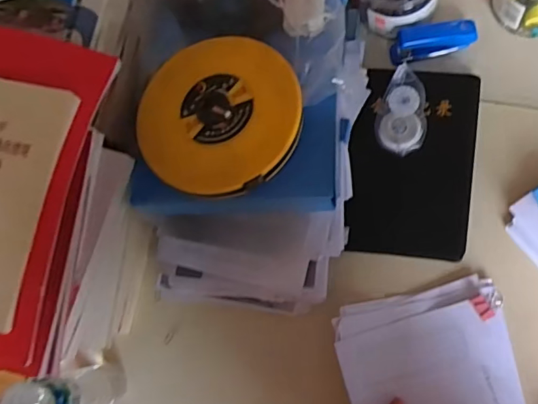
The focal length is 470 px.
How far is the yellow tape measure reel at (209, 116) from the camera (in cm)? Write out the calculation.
Endpoints: (136, 117), (301, 116)
Physical size ≈ 18.2 cm
Size in the image = √((301 - 136)² + (117 - 116)²) = 165 px
Depth = focal length · physical size / size in the image = 470 · 18.2 / 165 = 51.8 cm
